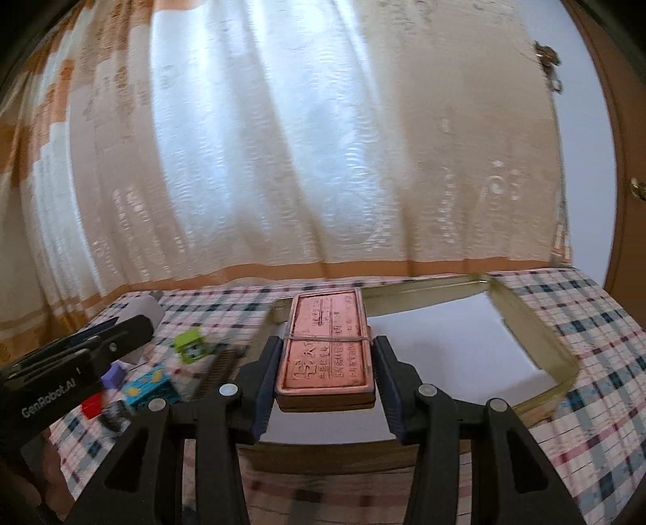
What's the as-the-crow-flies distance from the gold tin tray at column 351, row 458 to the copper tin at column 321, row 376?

Best guess: 3.2 in.

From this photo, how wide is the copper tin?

I'd put it at 1.5 in.

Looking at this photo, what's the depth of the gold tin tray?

Estimated at 5.0 in.

